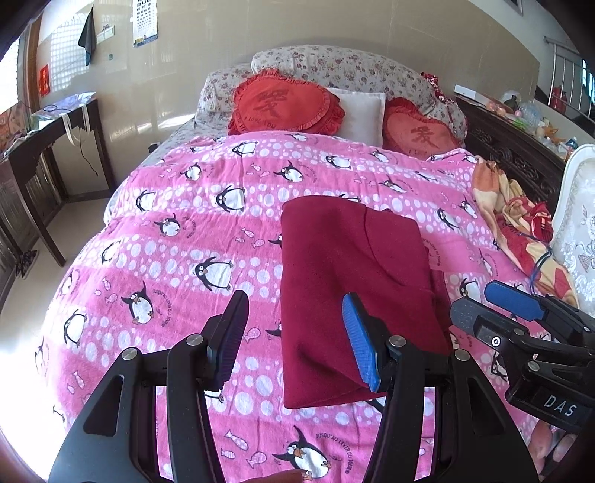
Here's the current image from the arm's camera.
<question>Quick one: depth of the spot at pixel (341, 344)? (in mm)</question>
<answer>The camera is 180 millimeters from the spot at pixel (341, 344).</answer>
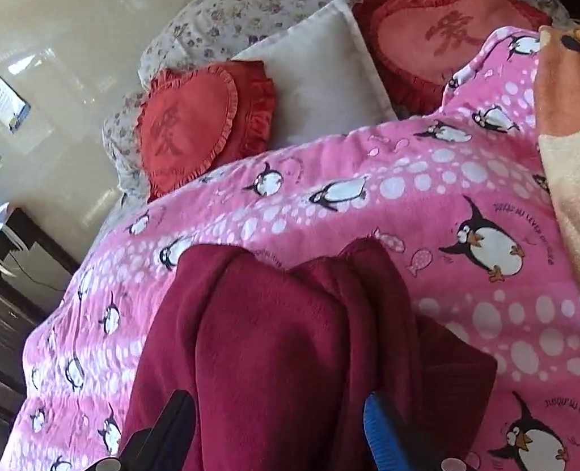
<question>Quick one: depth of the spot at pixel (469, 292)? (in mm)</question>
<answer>The camera is 193 millimeters from the spot at pixel (469, 292).</answer>
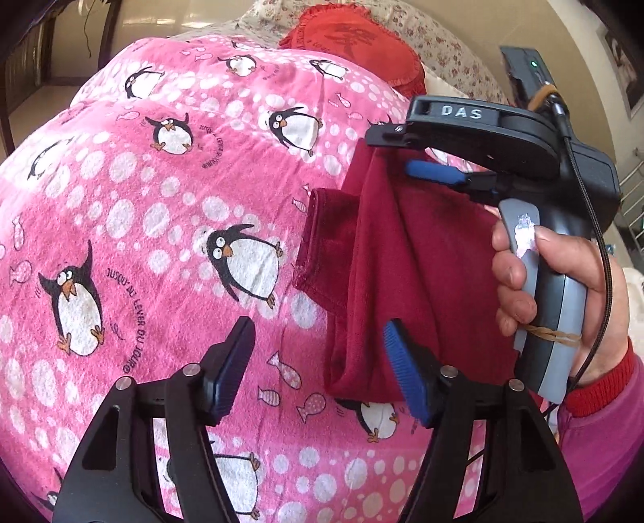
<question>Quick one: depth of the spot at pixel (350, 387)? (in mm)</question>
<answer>The camera is 130 millimeters from the spot at pixel (350, 387).</answer>
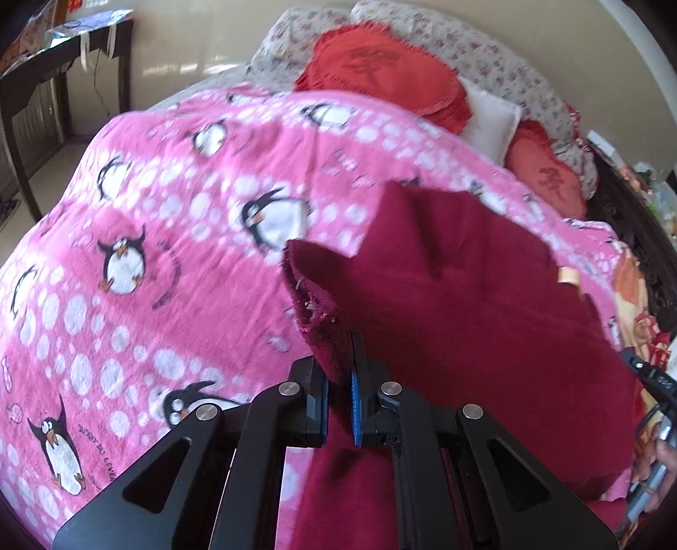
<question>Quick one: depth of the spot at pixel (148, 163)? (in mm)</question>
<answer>The camera is 179 millimeters from the spot at pixel (148, 163).</answer>
